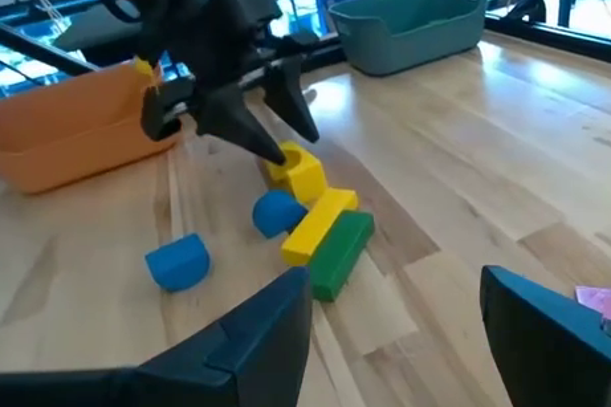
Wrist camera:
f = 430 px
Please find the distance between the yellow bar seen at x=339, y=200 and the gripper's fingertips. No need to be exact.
My estimate: 22 cm.

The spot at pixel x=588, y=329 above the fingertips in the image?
No.

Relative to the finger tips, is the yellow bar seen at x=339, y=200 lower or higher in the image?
In the image, the yellow bar seen at x=339, y=200 appears higher than the finger tips.

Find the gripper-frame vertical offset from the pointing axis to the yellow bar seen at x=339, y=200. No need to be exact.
The gripper should go 5 cm down.

